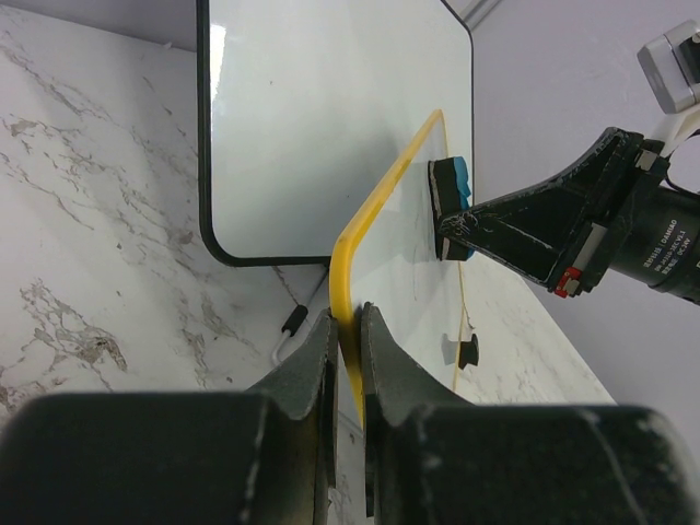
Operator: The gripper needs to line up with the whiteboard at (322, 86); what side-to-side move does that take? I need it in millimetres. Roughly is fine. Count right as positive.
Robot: -23
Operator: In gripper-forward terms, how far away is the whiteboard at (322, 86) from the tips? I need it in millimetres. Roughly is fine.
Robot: 220
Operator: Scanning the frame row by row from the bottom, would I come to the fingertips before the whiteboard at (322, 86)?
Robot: yes
